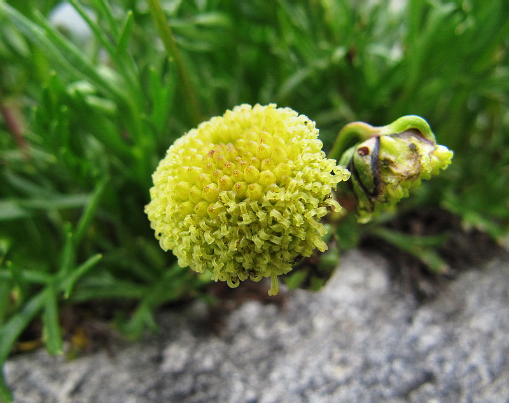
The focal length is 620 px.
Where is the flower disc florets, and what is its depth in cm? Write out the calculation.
Location: (244, 194)
Edges: (160, 242), (322, 152)
Size in pixels = √((322 - 160)² + (242 - 152)²) = 185 px
Actual size ≈ 1.1 cm
Distance from the camera = focal length · actual size / size in pixels = 620 · 1.1 / 185 = 3.7 cm
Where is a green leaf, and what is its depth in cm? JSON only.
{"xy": [52, 322], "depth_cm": 4.6}
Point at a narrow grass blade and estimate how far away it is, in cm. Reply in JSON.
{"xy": [417, 247], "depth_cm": 5.5}
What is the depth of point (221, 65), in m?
0.060
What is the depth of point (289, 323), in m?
0.052
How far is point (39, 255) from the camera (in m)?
0.055
